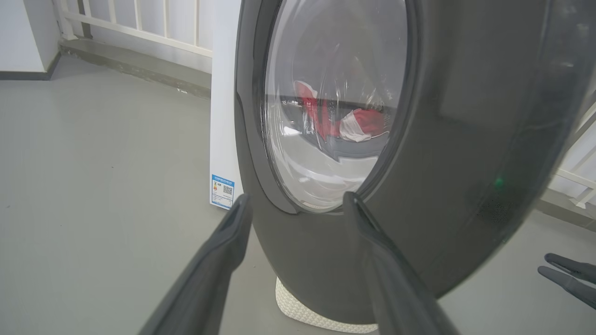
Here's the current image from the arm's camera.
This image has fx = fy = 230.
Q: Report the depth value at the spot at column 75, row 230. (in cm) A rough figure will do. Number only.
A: 54
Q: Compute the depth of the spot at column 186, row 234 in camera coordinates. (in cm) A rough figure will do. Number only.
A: 61
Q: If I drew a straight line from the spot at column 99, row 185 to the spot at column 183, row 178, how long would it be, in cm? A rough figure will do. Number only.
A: 24
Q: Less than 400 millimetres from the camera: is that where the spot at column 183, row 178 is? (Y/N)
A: N.
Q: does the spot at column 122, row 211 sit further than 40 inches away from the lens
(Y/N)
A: N.
